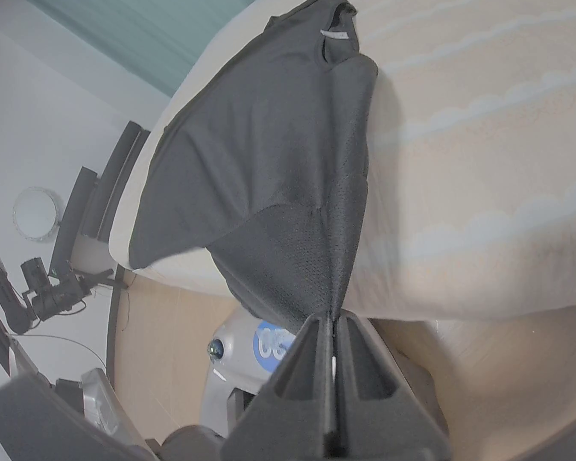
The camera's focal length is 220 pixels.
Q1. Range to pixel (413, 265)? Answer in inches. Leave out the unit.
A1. 4.3

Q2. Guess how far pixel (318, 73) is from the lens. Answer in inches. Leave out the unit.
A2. 8.0

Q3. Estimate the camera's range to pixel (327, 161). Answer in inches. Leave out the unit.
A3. 6.3

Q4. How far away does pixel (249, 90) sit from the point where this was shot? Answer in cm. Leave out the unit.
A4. 29.0

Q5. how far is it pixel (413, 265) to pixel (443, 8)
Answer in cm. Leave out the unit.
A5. 25.7

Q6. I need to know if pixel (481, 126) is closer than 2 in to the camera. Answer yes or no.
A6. No

